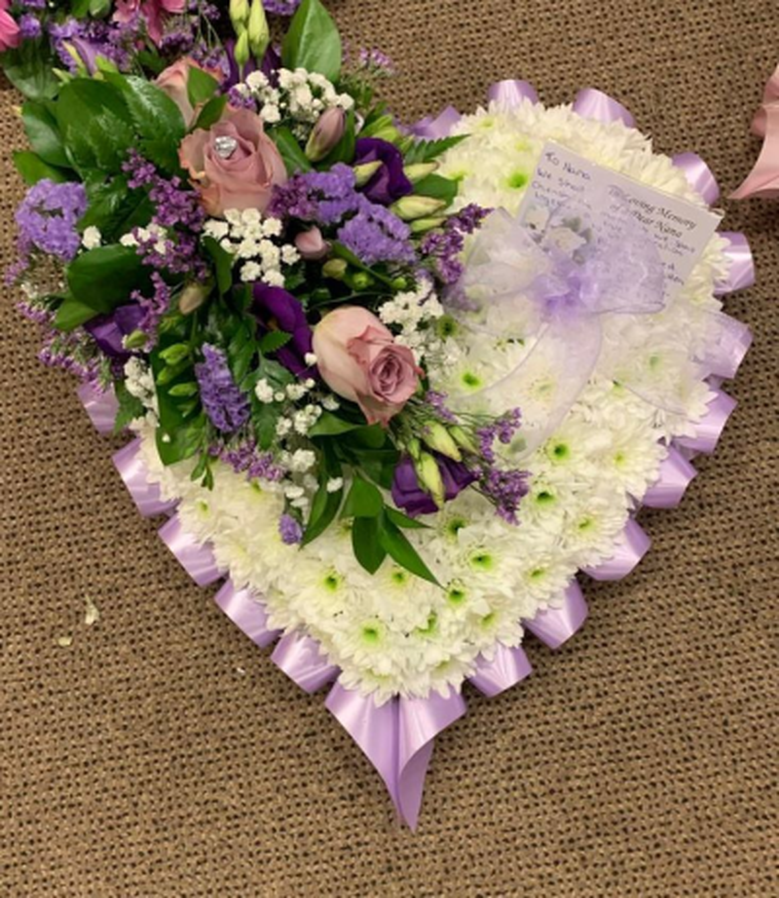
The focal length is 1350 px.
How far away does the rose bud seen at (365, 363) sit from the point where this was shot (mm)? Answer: roughly 618mm
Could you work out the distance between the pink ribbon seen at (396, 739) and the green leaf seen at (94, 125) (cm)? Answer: roughly 38.6cm
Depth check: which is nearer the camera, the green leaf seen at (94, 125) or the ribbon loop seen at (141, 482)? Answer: the green leaf
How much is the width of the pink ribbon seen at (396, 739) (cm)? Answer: roughly 6.4cm
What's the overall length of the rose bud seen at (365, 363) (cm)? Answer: roughly 5.5cm
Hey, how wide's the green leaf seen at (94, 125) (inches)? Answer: roughly 1.3in
